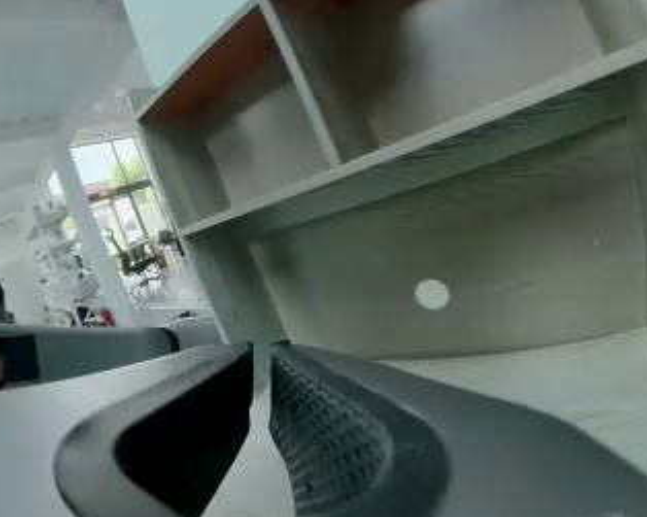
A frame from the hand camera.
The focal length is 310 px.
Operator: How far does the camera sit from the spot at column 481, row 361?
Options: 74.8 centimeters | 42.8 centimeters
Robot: 42.8 centimeters
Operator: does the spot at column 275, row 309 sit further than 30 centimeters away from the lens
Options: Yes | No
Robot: Yes
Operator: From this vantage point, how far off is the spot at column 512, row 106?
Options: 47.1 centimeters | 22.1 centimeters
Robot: 22.1 centimeters
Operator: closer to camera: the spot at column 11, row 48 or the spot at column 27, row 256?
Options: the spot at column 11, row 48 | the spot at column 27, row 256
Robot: the spot at column 11, row 48
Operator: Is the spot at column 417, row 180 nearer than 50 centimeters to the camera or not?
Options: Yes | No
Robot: Yes
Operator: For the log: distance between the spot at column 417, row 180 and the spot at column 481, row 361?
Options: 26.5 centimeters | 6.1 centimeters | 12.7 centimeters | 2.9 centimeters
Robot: 26.5 centimeters
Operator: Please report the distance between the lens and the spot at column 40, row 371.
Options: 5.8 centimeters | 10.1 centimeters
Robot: 10.1 centimeters
